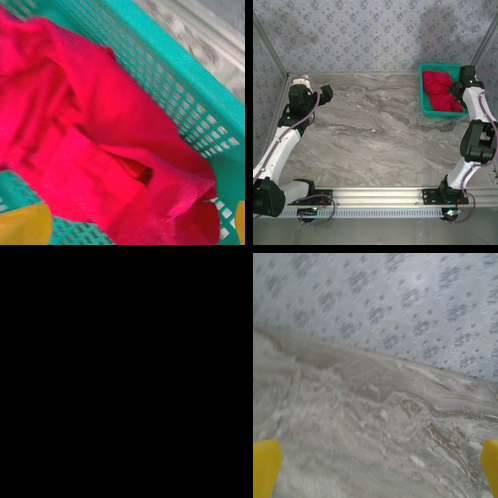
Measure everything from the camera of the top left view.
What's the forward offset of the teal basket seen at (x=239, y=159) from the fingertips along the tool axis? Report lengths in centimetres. 5.8 cm
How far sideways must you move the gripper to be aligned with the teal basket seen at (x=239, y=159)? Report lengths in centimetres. 6.9 cm right
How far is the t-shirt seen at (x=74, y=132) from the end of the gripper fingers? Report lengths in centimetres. 10.0 cm
